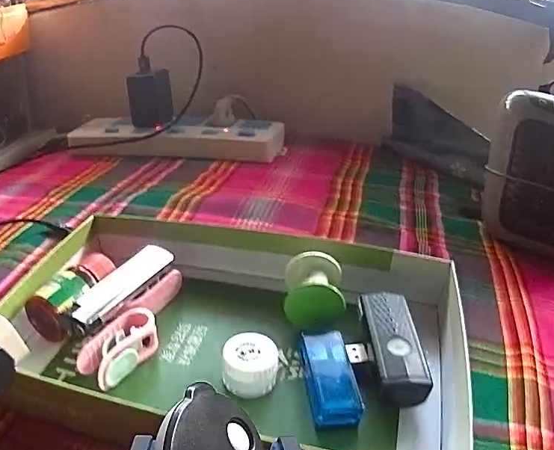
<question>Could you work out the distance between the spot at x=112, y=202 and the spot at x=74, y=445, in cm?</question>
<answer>My estimate is 26.0 cm.</answer>
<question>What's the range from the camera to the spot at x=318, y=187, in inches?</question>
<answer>It's about 17.3 in away.</answer>
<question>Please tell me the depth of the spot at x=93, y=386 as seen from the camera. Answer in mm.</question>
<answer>210 mm.</answer>
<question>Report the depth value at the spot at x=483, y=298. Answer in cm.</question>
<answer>It's about 29.8 cm away.</answer>
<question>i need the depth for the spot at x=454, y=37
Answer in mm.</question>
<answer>Depth: 474 mm.</answer>
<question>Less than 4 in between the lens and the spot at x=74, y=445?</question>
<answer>No</answer>
